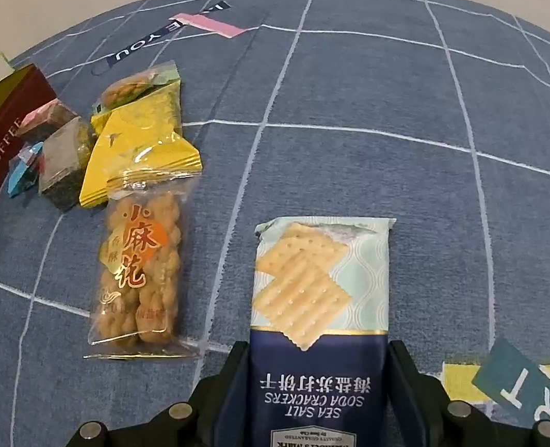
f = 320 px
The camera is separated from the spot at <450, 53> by 21.1cm.
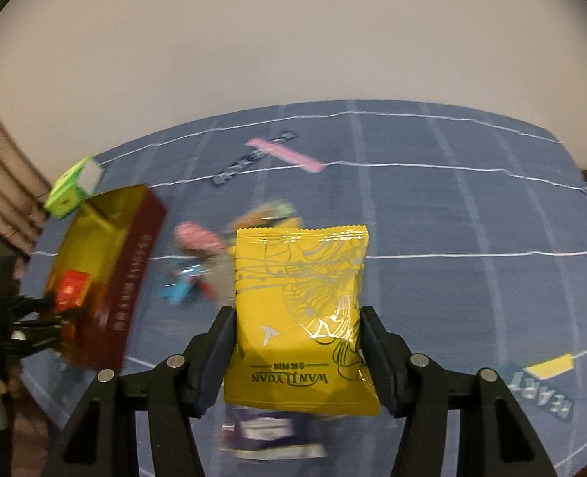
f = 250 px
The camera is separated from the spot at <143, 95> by 39.0cm.
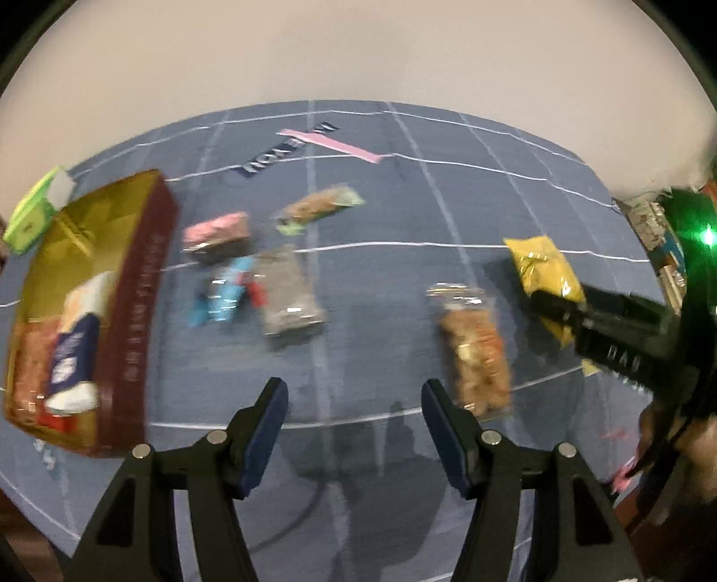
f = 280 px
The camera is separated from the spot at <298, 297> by 16.0cm.
